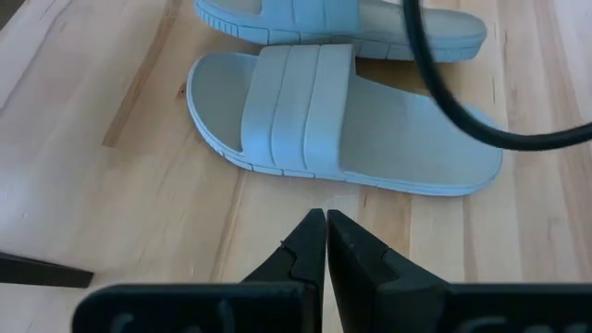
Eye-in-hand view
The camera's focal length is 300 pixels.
Is the breadth of the strap seen at [297, 96] smaller than 5.4 inches?
yep
What's the z-distance of the strap seen at [297, 96] from the camera, in inches?
8
